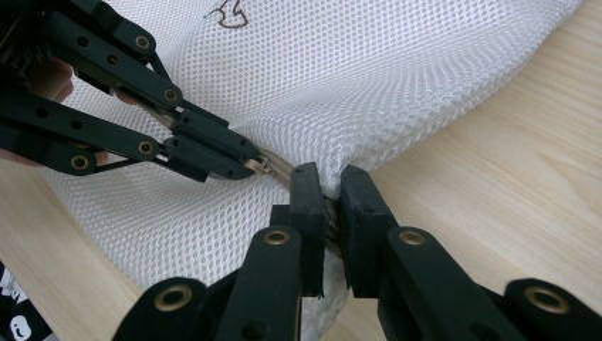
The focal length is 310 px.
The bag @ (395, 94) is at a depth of 6.1 inches.
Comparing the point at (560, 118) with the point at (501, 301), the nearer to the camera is the point at (501, 301).
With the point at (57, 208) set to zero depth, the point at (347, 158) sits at -4.1 inches.
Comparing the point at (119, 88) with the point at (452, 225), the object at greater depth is the point at (452, 225).
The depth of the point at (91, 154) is 4.9 inches.
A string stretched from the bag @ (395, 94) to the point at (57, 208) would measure 9.2 inches.
